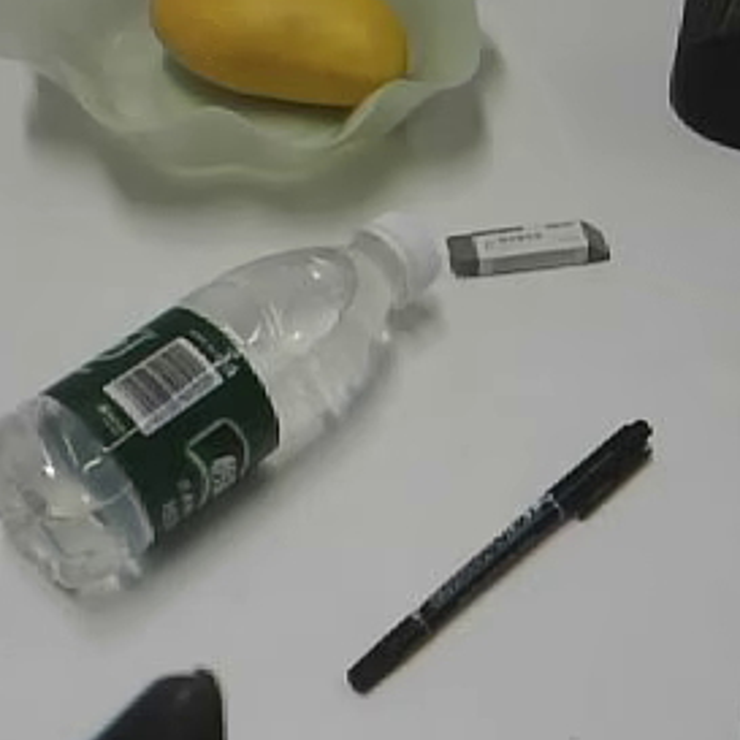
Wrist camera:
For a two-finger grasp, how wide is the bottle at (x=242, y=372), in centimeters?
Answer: Probably around 5.6 centimeters.
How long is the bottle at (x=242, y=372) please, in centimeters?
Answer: I make the bottle at (x=242, y=372) about 17.6 centimeters.
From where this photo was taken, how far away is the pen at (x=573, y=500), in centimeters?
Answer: Estimated at 43.8 centimeters.
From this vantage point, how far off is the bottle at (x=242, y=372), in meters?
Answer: The bottle at (x=242, y=372) sits about 0.414 meters away.
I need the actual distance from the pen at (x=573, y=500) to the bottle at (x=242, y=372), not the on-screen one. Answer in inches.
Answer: Roughly 4.5 inches in a straight line.
